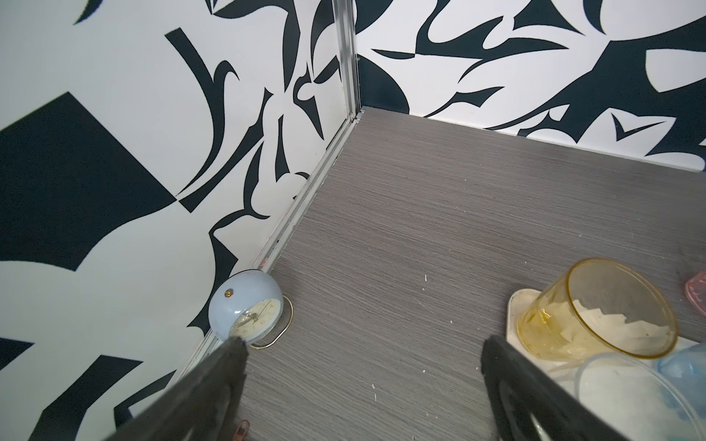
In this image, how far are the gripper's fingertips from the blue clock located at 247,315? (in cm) 25.5 cm
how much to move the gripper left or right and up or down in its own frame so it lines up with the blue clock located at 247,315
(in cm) left 13.4 cm, down 15.2 cm
